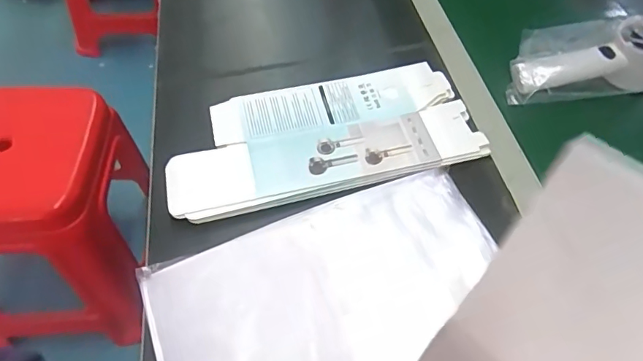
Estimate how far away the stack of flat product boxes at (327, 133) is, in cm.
44.4
